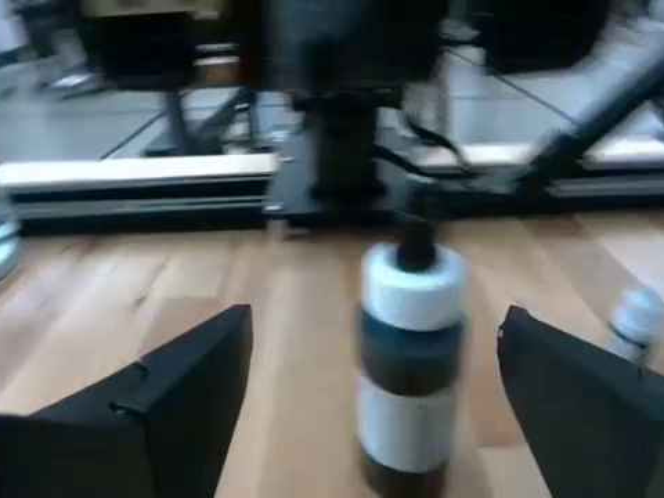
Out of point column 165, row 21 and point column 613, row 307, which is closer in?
point column 165, row 21
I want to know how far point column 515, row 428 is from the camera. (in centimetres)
18.9
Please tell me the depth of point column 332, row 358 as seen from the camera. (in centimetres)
23.1
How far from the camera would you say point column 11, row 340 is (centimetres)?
25.4
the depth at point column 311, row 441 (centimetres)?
18.9
